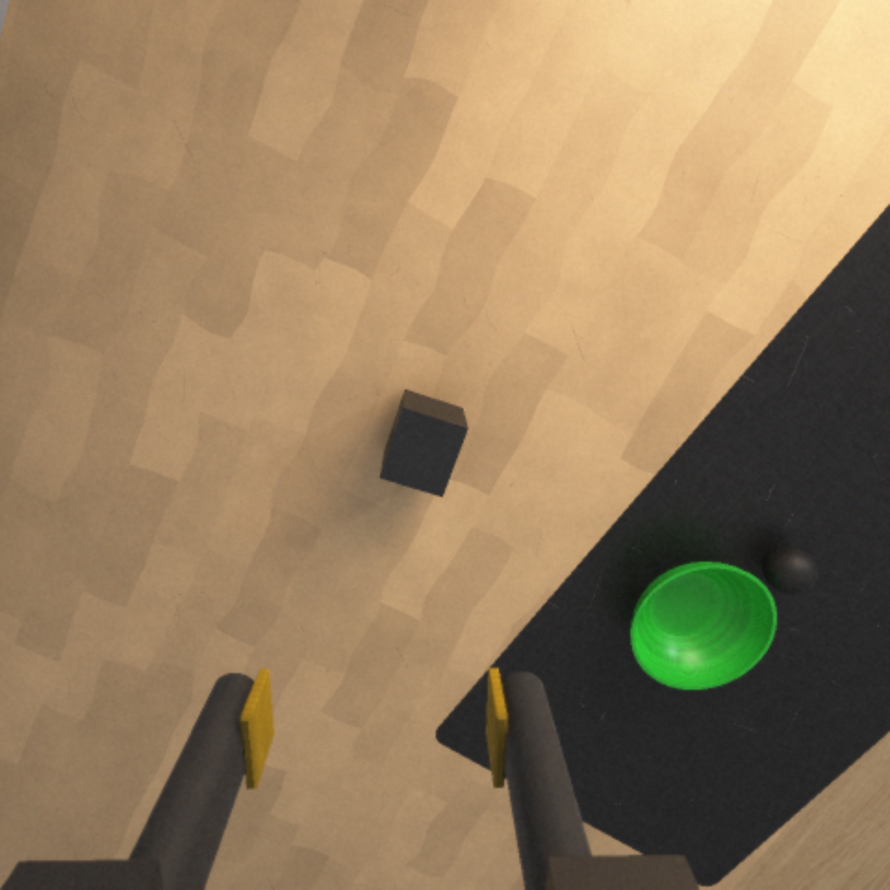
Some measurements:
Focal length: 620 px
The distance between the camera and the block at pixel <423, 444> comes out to 43 cm.
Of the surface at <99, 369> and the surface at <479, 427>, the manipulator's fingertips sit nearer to the surface at <479, 427>.
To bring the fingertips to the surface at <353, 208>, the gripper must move 4 cm left, 14 cm up and 34 cm forward.
